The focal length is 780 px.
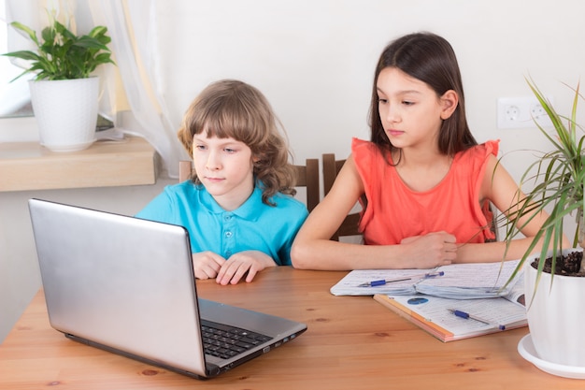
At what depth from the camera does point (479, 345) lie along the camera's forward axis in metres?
1.21

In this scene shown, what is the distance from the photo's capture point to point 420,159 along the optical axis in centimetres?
189

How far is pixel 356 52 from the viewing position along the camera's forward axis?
7.66 ft

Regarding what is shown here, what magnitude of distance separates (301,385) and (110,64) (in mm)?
1497

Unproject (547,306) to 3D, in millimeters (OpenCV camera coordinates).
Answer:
(357, 156, 1094)

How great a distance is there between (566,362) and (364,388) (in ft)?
0.94

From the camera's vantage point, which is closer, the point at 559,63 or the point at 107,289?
the point at 107,289

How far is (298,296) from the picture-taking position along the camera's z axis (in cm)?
147

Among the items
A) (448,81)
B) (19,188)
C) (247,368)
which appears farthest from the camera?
(19,188)

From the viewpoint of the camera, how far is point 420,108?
176 centimetres

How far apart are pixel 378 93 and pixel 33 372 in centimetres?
98

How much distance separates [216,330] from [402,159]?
2.69ft

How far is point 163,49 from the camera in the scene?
2311mm

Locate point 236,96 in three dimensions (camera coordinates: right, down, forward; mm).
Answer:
(-132, -232, 1846)

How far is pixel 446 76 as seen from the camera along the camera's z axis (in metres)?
1.77

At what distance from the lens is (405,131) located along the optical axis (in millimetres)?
1743

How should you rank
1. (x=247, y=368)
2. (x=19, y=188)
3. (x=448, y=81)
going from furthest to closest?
(x=19, y=188)
(x=448, y=81)
(x=247, y=368)

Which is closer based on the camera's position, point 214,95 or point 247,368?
point 247,368

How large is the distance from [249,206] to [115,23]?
29.9 inches

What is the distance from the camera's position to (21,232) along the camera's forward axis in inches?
96.7

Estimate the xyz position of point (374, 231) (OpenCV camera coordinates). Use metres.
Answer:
(0.20, 0.09, 1.93)

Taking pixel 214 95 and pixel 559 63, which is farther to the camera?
pixel 559 63

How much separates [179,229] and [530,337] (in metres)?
0.57
